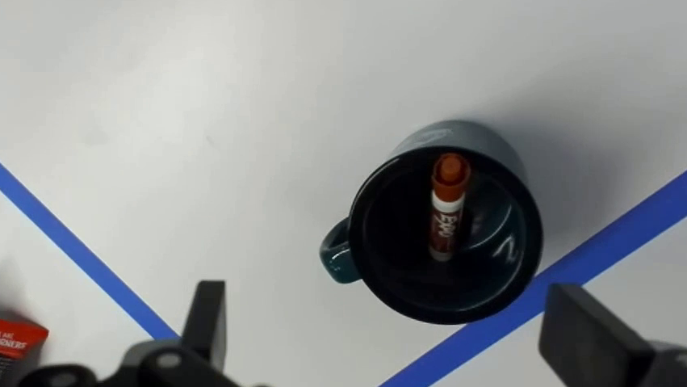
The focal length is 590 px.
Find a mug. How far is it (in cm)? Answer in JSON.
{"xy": [446, 292], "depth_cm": 35.5}
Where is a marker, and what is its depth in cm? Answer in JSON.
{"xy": [450, 175], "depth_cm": 29.3}
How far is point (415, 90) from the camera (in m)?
0.388
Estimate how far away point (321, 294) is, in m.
0.470
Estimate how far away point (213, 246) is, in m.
0.487
